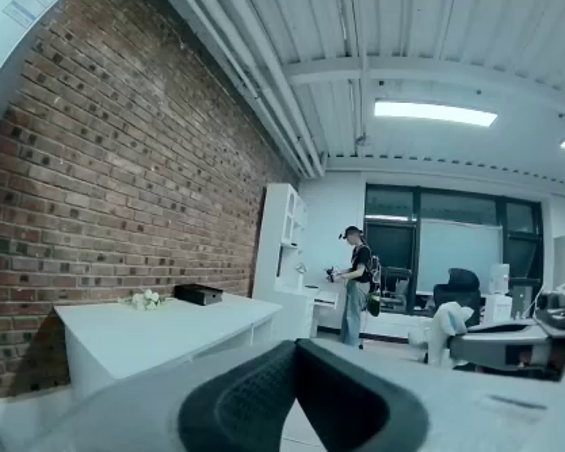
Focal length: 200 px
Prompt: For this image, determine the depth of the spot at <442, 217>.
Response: About 3.103 meters.

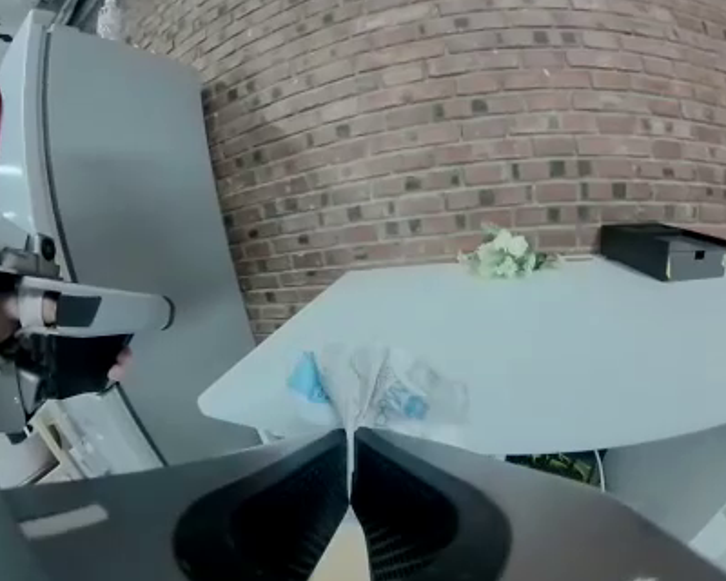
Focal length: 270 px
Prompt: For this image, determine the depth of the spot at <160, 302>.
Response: About 0.165 meters.

